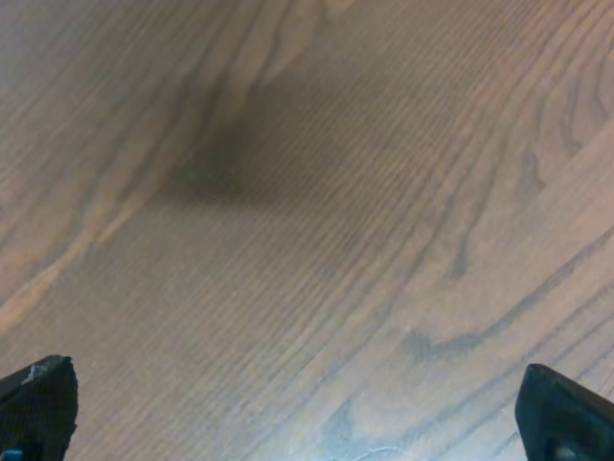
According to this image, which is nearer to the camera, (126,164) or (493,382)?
(493,382)

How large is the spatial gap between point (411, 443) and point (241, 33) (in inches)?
11.41

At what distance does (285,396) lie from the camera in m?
0.275

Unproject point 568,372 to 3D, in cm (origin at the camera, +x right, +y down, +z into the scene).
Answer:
(15.4, 8.4, 27.3)

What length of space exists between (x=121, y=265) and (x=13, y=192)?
0.315 ft

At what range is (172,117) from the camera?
0.311 m

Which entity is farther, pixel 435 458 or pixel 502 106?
pixel 502 106

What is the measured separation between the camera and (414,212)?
0.293 metres

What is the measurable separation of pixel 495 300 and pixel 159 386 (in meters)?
0.213

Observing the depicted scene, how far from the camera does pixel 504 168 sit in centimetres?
29.6

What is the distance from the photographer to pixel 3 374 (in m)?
0.284

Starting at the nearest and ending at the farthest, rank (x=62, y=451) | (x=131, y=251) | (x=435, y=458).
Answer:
(x=62, y=451), (x=435, y=458), (x=131, y=251)

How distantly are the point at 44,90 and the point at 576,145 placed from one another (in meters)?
0.365

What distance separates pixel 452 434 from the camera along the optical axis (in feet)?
0.881

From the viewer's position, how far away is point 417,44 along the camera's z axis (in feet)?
1.028

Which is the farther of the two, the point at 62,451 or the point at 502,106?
the point at 502,106

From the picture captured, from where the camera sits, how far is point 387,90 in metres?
0.308

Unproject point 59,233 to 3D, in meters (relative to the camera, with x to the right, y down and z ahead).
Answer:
(-0.166, 0.002, 0.300)

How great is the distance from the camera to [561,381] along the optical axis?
0.275 ft

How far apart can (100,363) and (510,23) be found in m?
0.351

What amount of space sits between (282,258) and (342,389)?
0.088m

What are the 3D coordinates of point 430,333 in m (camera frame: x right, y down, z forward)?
(0.074, 0.062, 0.279)

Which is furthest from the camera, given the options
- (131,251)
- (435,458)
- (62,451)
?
(131,251)
